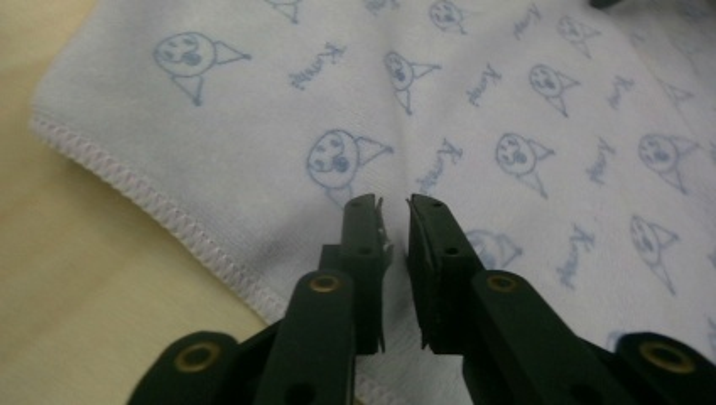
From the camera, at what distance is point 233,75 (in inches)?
4.57

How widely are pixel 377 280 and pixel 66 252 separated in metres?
0.083

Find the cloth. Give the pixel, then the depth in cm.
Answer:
[524,102], 17.6 cm

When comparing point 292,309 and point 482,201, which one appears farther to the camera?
point 482,201

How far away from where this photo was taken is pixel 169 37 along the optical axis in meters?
0.114

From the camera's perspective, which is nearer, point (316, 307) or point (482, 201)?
point (316, 307)

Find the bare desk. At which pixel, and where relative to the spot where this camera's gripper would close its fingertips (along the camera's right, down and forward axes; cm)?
(75,279), offset (-8.2, 1.2, -2.0)

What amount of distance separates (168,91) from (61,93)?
0.024 metres

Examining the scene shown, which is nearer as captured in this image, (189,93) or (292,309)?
(292,309)

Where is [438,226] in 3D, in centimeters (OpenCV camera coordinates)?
(1.9, 0.6, 8.5)

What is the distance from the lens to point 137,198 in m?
0.086

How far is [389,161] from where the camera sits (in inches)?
4.75

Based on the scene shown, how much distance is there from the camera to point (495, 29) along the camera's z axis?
19.2 centimetres

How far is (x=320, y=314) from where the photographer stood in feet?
0.200

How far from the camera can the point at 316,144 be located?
0.369ft

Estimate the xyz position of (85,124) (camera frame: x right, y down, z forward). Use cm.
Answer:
(-6.8, -2.0, 9.0)

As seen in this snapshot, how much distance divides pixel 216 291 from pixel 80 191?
0.042 meters

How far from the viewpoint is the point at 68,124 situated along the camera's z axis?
8.8 centimetres
